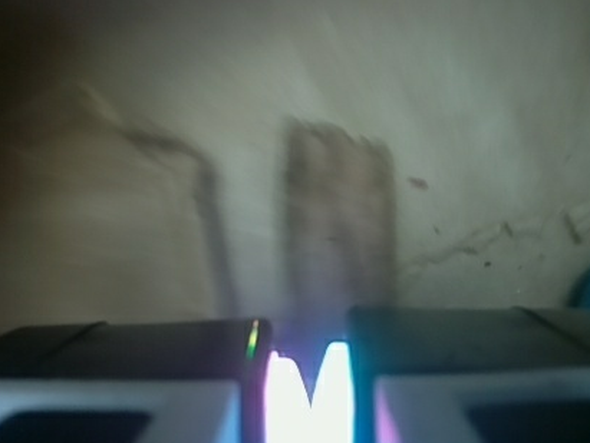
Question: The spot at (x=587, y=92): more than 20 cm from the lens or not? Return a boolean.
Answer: false

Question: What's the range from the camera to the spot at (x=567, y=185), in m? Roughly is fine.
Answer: 0.10 m

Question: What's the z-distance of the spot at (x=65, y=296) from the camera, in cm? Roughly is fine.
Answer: 10 cm

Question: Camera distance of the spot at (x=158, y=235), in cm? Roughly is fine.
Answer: 10 cm

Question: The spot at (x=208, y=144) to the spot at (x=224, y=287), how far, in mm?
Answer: 30 mm

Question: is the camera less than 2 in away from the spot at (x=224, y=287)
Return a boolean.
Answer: false

